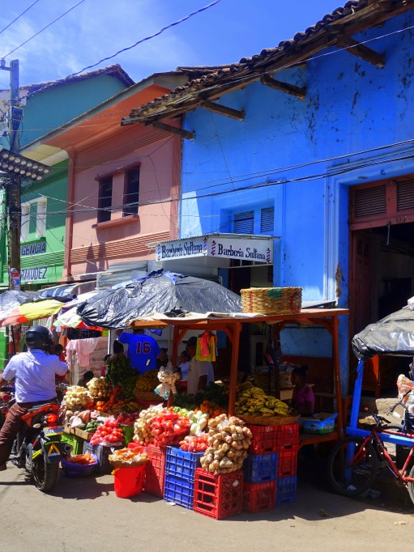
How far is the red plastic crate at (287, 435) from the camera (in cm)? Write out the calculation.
Opposite edges: (288, 424), (288, 449)
Real size ≈ 30.0 cm
Size in pixels = 449 - 424 = 25 px
Focal length ≈ 570 px
Distance = focal length * real size / size in pixels = 570 * 30.0 / 25 = 684.0 cm
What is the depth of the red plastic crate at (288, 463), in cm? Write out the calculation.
Opposite edges: (287, 449), (287, 477)
Real size ≈ 32.1 cm
Size in pixels = 477 - 449 = 28 px
Distance = focal length * real size / size in pixels = 570 * 32.1 / 28 = 653.5 cm
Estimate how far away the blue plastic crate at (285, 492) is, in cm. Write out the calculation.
Opposite edges: (286, 477), (286, 503)
Real size ≈ 30.4 cm
Size in pixels = 503 - 477 = 26 px
Distance = focal length * real size / size in pixels = 570 * 30.4 / 26 = 666.5 cm
